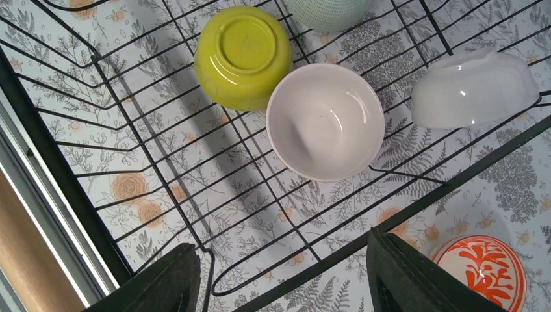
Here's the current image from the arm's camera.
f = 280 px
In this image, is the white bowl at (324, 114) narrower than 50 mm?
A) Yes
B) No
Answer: B)
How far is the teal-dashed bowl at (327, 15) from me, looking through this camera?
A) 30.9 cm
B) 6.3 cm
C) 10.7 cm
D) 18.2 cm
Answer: A)
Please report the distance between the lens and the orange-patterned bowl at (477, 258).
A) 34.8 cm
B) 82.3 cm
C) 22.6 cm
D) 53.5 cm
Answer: A)
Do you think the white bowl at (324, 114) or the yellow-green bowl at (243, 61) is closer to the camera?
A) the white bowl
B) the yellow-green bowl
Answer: B)
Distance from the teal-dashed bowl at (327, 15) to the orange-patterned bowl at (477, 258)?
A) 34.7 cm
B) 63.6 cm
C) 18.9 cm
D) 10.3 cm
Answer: A)
